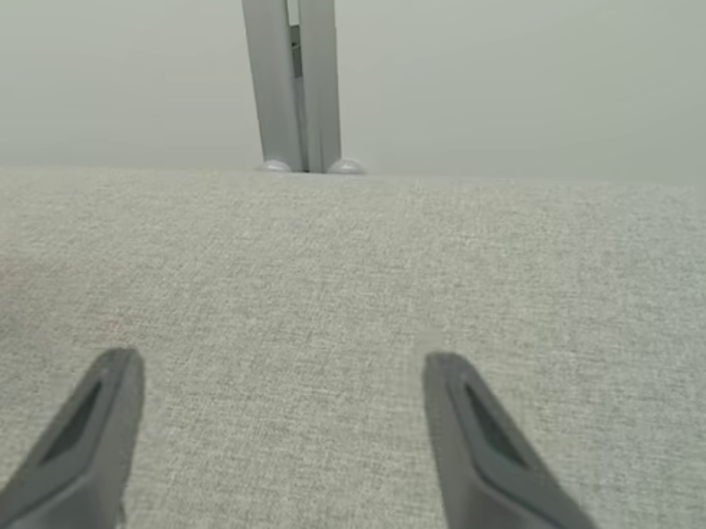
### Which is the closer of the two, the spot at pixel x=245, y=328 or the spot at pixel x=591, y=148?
The spot at pixel x=245, y=328.

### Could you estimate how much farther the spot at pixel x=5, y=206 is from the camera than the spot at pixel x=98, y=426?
25.9 centimetres.

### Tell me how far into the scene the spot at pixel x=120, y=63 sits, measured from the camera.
64.7 centimetres.

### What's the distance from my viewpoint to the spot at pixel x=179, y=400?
21.4 centimetres.

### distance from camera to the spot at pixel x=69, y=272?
28.0 centimetres.

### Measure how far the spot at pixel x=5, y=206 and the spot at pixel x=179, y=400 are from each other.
19.2 centimetres.

